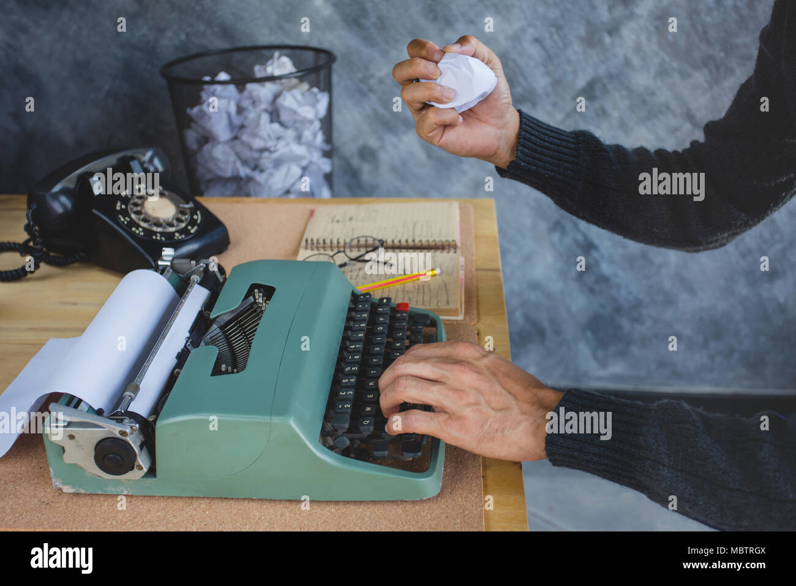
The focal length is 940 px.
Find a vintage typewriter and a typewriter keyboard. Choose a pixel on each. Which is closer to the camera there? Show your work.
Vintage typewriter: at (255, 395), depth: about 75.9 cm
Typewriter keyboard: at (362, 380), depth: about 83.6 cm
Depths: 75.9 < 83.6
Closer: vintage typewriter
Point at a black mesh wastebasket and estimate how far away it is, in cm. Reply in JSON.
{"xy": [255, 121], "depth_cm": 130.7}
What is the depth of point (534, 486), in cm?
164.4
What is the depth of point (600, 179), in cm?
102.7
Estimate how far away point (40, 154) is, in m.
1.432
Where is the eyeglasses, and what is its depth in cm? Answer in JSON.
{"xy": [346, 249], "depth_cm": 112.4}
